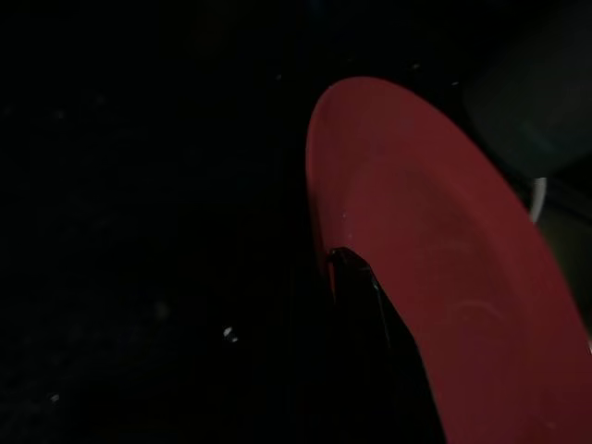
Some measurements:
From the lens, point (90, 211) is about 13 cm away.
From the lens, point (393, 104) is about 19 cm away.
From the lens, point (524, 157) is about 32 cm away.
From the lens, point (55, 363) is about 11 cm away.
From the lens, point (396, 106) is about 19 cm away.
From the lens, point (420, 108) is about 20 cm away.
